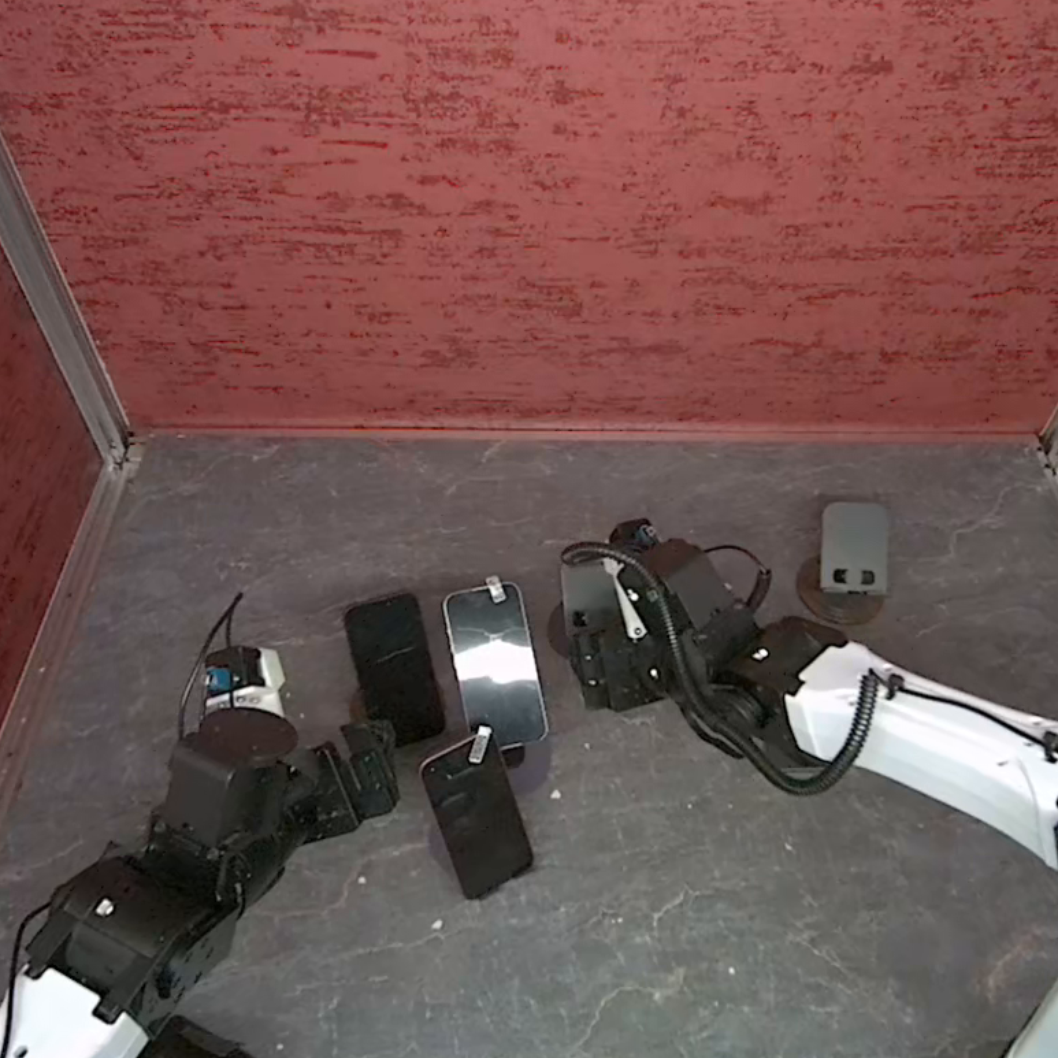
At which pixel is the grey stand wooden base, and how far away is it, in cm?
(854, 533), 103.8 cm
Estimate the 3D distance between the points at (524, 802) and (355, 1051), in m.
0.253
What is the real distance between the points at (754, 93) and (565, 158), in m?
0.186
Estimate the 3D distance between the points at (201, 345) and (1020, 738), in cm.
97.2
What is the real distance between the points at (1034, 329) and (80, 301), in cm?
108.9
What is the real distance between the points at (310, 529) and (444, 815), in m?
0.444
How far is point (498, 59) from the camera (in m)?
0.891
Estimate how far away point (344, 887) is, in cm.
88.0
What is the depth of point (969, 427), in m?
1.265
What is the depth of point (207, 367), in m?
1.194
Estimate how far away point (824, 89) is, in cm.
91.6
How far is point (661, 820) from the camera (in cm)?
92.6
